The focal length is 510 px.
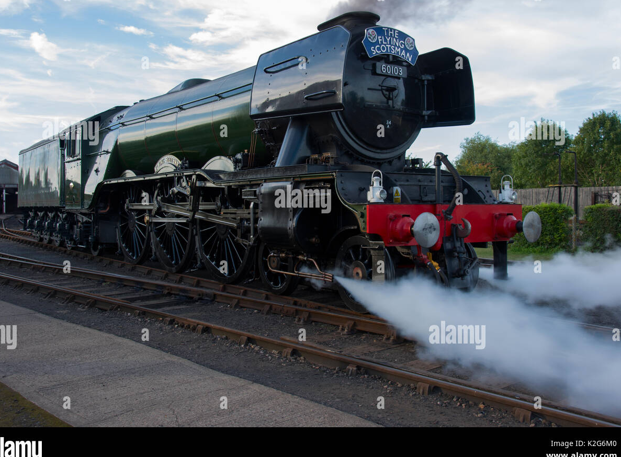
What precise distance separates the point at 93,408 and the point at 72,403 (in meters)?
0.21

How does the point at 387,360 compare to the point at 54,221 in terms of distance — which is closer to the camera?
the point at 387,360

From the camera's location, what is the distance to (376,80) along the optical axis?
609 centimetres

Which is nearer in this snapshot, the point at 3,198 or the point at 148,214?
the point at 148,214

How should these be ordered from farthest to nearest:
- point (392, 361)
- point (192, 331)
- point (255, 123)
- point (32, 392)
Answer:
point (255, 123) → point (192, 331) → point (392, 361) → point (32, 392)

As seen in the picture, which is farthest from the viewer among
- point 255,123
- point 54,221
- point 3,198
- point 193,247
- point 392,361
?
point 3,198

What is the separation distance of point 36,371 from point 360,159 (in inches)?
163

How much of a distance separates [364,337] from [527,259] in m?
7.31

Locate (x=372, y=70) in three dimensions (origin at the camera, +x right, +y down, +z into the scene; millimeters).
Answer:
(739, -1874, 6009)

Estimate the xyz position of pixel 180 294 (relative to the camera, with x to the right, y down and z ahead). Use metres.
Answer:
(-2.00, 1.02, 7.76)

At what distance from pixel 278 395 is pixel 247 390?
0.26 m

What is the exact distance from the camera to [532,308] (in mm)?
6609

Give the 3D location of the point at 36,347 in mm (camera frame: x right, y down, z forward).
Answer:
(-2749, 1193, 5049)

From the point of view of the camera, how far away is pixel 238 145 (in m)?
7.90

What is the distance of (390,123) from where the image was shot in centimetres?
635

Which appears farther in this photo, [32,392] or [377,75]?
[377,75]

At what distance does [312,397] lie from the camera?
3.82 m

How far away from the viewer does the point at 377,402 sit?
145 inches

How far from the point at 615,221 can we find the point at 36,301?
12.0 metres

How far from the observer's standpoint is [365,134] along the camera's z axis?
6.14 metres

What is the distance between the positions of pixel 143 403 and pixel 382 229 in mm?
2691

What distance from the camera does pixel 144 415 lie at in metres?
3.36

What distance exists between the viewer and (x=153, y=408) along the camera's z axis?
349cm
